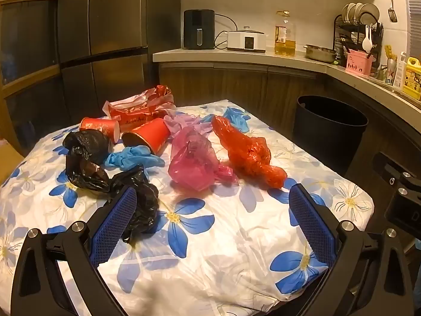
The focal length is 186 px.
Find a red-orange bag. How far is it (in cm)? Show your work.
Position in the image: (249, 153)
Edge pixels: (218, 138), (286, 173)
Size in pixels = √((286 − 218)² + (173 − 138)²) = 76 px
Physical size ≈ 12.3 cm
Distance = focal length × physical size ÷ size in pixels = 186 × 12.3 ÷ 76 = 30.1 cm
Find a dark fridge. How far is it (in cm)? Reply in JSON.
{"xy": [102, 30], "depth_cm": 76.7}
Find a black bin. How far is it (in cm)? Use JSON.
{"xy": [330, 123], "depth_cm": 36.5}
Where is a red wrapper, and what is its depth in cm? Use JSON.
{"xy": [141, 110], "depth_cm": 42.3}
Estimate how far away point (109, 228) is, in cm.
7.2
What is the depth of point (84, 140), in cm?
27.4
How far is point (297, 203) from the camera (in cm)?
9.6
